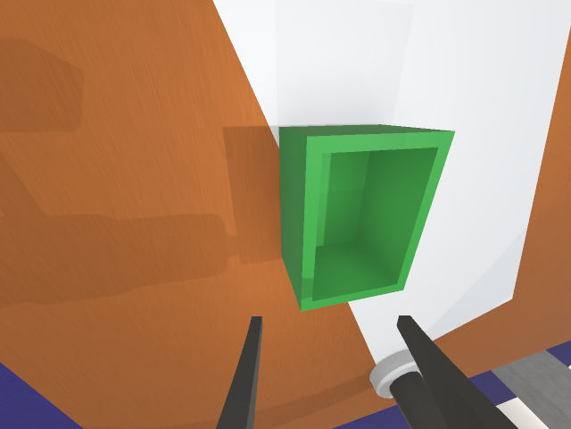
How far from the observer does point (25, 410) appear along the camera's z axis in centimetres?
113.7

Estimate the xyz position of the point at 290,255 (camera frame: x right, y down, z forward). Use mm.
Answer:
(3, 28, 146)

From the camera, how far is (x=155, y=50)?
10.8 centimetres

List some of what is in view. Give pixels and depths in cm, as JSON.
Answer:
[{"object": "bin", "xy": [355, 206], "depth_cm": 17.5}]

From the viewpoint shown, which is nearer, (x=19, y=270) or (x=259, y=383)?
(x=19, y=270)

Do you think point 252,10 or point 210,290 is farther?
point 210,290

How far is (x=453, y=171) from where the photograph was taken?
0.187 metres

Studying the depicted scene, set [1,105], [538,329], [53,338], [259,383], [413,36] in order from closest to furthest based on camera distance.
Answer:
[1,105] → [413,36] → [53,338] → [259,383] → [538,329]

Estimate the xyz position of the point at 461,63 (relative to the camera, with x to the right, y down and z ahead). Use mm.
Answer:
(123, -105, 147)

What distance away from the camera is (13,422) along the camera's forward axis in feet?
3.787

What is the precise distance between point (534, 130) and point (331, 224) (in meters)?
0.203

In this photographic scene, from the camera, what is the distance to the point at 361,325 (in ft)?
0.849

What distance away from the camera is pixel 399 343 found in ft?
0.984

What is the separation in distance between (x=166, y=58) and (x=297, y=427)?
0.498 metres

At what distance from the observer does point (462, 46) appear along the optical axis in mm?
142

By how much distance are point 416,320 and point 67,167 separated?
38.3 cm

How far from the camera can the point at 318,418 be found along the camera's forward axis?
34.8cm

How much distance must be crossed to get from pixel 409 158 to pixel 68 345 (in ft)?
0.961
